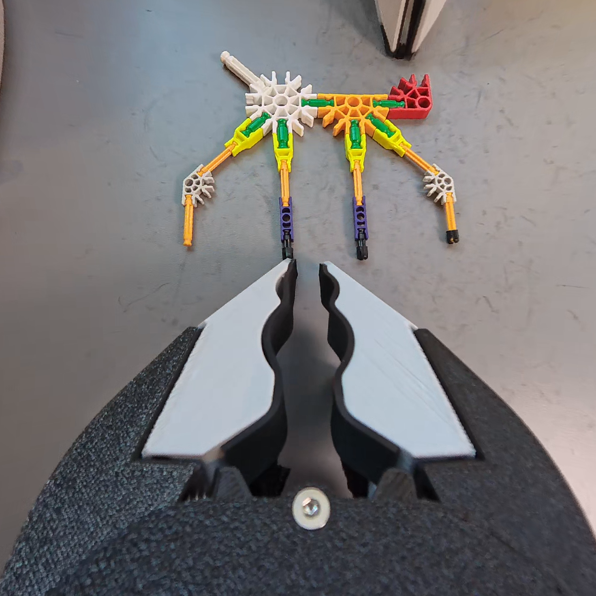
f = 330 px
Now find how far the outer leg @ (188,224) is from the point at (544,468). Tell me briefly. The straight-line distance between the point at (544,468) and the outer leg @ (188,224) is 15.3 centimetres.
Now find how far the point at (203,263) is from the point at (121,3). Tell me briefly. The straight-line distance between the point at (121,3) and the point at (203,263) is 16.1 centimetres.
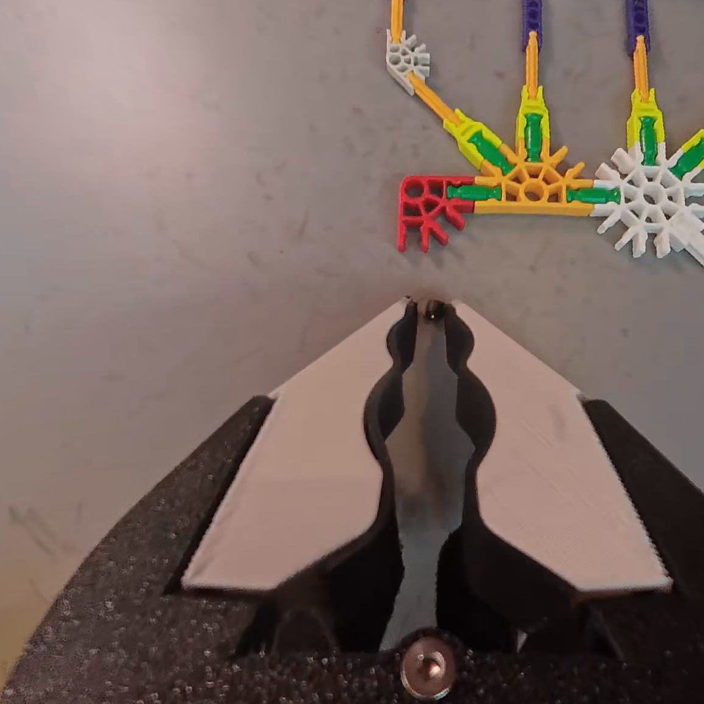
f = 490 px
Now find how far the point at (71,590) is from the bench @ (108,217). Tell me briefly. The straight-line distance between the bench @ (108,217) and the point at (71,590) is 13.4 centimetres.
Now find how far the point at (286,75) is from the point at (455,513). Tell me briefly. The straight-line distance between the point at (455,513) and the point at (286,75) is 15.4 centimetres.
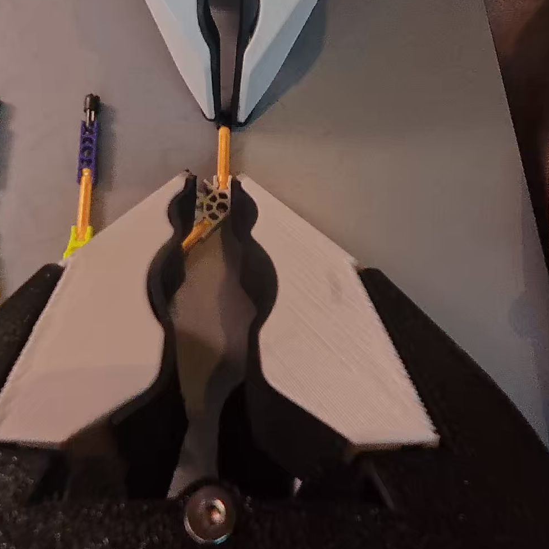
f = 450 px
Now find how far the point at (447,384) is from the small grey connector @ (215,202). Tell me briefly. The straight-line distance between the small grey connector @ (215,202) and the point at (447,384) is 9.7 centimetres.
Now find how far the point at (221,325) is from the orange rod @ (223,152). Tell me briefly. The straight-line distance between the orange rod @ (223,152) and the point at (221,325) is 5.8 centimetres.
